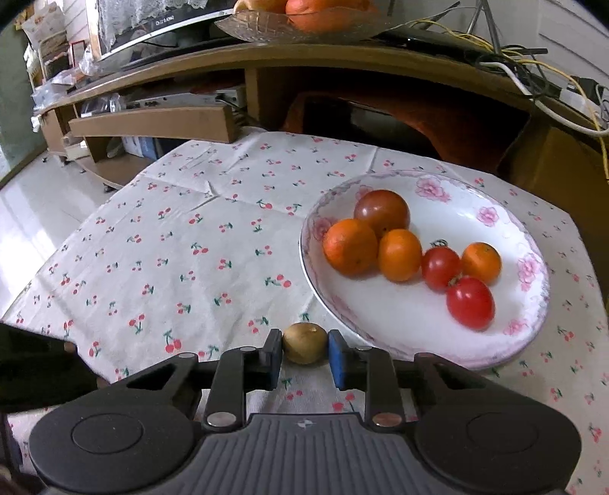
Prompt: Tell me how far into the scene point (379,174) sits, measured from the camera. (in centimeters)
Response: about 23.4 centimeters

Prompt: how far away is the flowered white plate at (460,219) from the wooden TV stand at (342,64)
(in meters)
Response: about 0.222 meters

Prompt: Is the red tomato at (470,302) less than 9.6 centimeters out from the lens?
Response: no

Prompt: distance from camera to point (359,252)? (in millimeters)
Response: about 176 millimeters

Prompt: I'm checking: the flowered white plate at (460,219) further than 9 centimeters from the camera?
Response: yes

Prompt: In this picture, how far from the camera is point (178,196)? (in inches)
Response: about 11.1 inches

